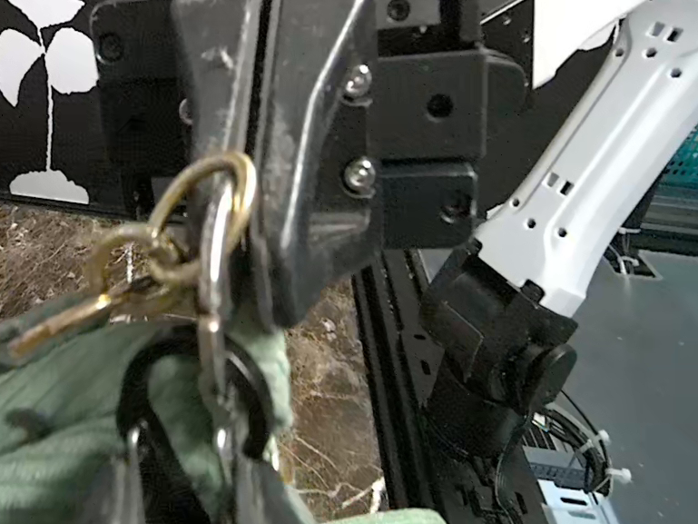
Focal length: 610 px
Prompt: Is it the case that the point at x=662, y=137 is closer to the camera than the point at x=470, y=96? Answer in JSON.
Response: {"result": false}

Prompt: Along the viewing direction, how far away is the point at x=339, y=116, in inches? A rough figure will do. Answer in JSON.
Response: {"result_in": 5}

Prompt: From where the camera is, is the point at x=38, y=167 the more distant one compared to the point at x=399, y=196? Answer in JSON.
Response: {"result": true}

